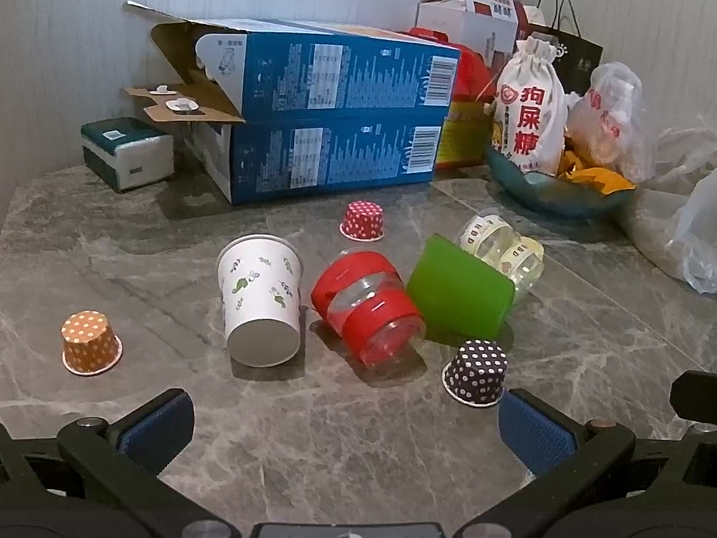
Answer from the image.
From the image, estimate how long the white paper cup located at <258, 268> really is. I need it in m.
The longest visible dimension of the white paper cup located at <258, 268> is 0.099 m.
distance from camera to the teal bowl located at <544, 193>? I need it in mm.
From the lens, the teal bowl located at <544, 193> is about 584 mm away.
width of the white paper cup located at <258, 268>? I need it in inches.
The estimated width of the white paper cup located at <258, 268> is 2.1 in.
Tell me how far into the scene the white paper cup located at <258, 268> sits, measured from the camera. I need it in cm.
Along the camera's viewing axis, the white paper cup located at <258, 268> is 33.4 cm out.
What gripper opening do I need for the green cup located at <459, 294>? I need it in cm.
From the image, the width of the green cup located at <459, 294> is estimated at 8.3 cm.
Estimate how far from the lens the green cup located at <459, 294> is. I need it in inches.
The green cup located at <459, 294> is at a depth of 14.1 in.
